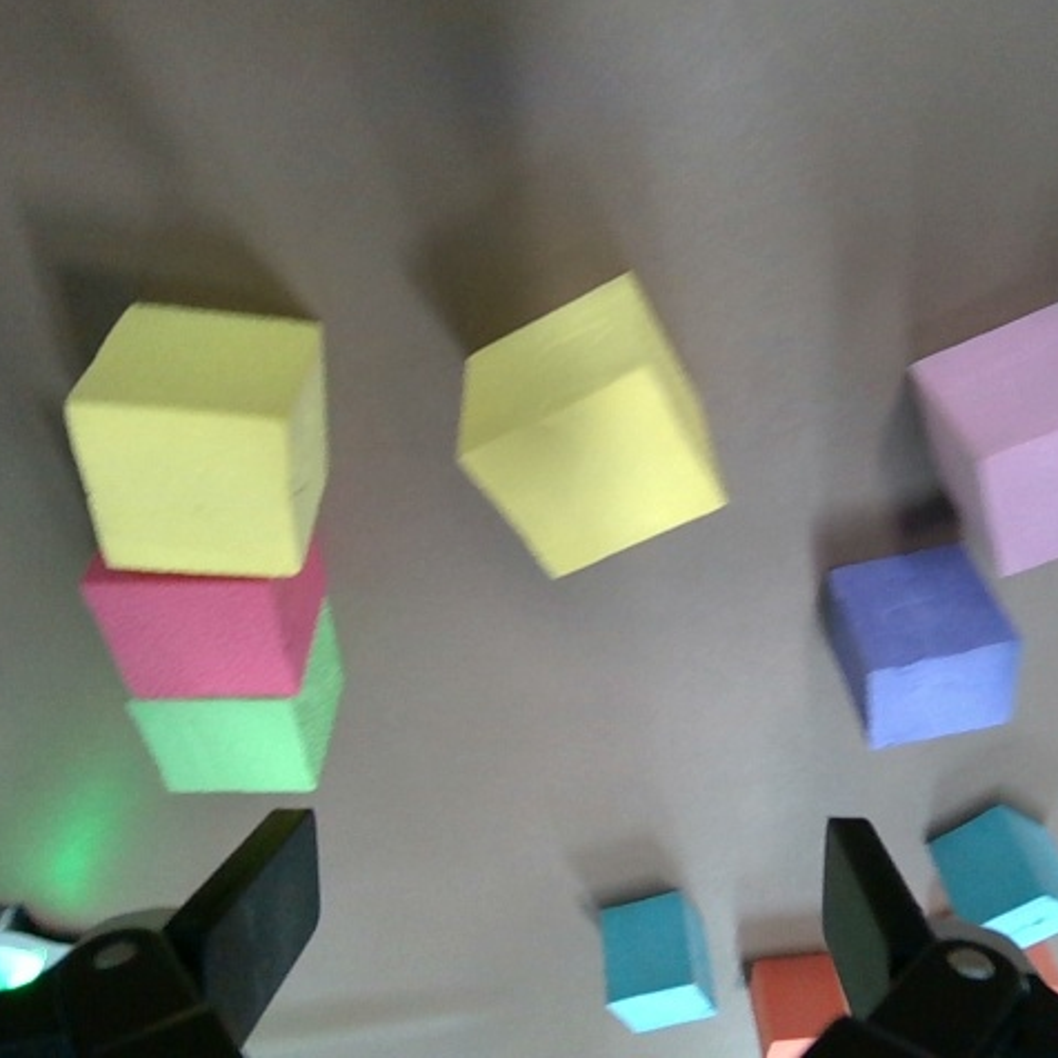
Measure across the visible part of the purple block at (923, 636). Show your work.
Real size ≈ 7.8 cm
Opposite edges: (907, 556), (943, 735)
Apparent size = √((943 − 907)² + (735 − 556)²) = 183 px
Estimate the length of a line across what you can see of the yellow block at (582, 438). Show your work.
Real size ≈ 7.9 cm
Opposite edges: (527, 328), (634, 543)
Apparent size = √((634 − 527)² + (543 − 328)²) = 240 px
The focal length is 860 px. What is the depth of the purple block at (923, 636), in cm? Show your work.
Distance from the camera = focal length × real size / apparent size = 860 × 7.8 / 183 = 36.7 cm
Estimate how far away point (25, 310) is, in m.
0.27
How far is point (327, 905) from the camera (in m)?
0.53
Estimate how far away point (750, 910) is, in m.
0.60
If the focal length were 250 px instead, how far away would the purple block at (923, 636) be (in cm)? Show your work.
Distance from the camera = focal length × real size / apparent size = 250 × 7.8 / 183 = 10.7 cm
